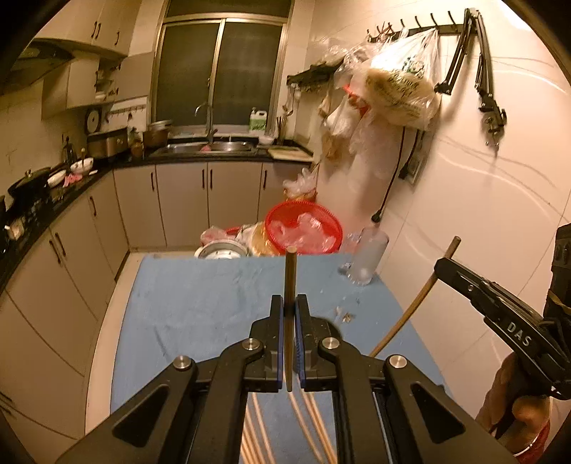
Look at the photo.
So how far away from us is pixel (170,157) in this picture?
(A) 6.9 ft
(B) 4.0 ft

(B) 4.0 ft

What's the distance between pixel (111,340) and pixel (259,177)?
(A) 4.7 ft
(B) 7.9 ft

(A) 4.7 ft

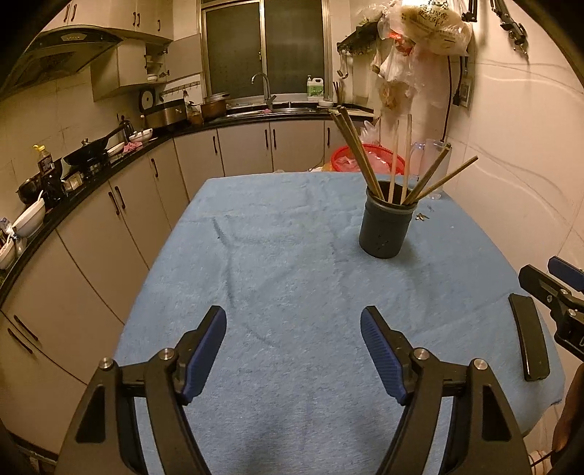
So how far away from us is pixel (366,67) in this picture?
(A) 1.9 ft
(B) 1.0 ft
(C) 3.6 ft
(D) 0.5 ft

(C) 3.6 ft

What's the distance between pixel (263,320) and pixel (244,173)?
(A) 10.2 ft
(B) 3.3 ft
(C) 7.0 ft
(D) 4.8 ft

(D) 4.8 ft

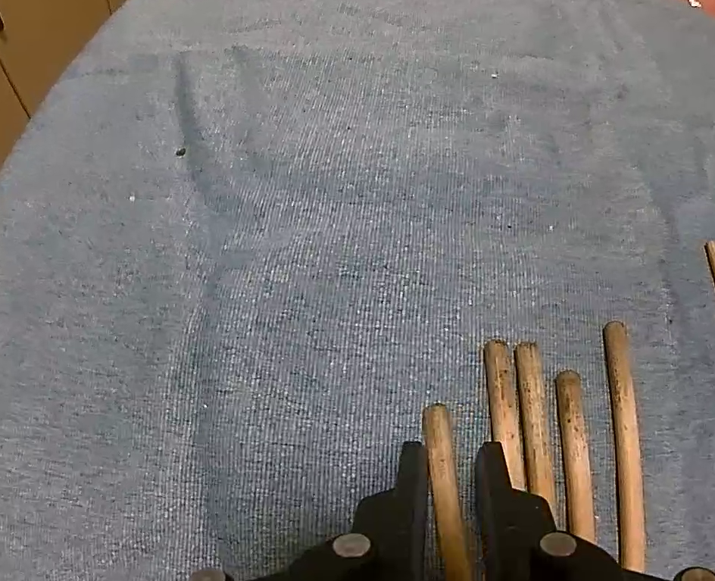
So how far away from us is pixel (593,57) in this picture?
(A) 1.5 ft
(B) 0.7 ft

(B) 0.7 ft

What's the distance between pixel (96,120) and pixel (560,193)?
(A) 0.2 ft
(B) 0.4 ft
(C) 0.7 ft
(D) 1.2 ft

(C) 0.7 ft

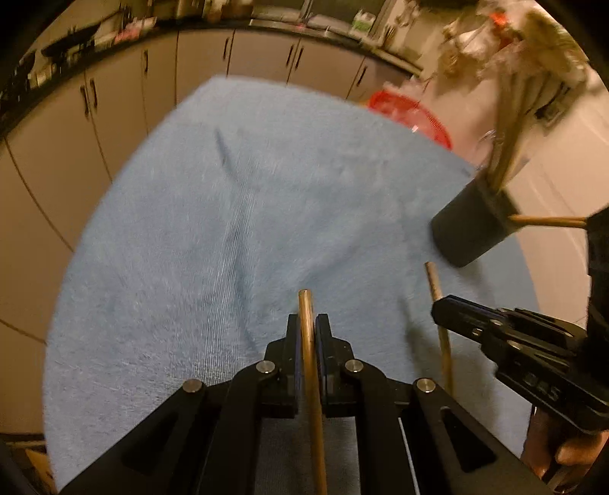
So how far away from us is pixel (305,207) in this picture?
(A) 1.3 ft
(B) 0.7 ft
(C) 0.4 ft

(B) 0.7 ft

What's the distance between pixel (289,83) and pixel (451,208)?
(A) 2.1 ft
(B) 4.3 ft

(B) 4.3 ft

